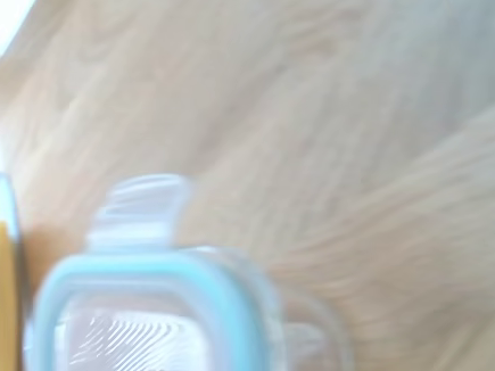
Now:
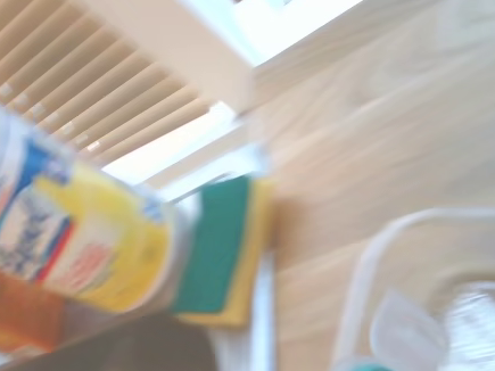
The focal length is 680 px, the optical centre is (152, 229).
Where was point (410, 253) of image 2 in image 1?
hidden
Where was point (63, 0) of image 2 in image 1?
out of view
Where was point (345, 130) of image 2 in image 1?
[59, 140]
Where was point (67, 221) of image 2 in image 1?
out of view
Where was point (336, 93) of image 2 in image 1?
[47, 97]
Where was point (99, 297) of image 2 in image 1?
out of view
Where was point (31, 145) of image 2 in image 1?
out of view
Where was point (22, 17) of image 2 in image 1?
out of view
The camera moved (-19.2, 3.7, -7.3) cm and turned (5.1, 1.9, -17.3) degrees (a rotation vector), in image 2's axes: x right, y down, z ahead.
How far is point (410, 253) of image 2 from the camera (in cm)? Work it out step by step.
Same point in image 1: hidden, so can't triangulate
Depth by eye ≈ 41.1 cm
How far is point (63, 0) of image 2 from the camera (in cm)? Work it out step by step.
Same point in image 1: out of view, so can't triangulate
Depth by eye ≈ 60.4 cm
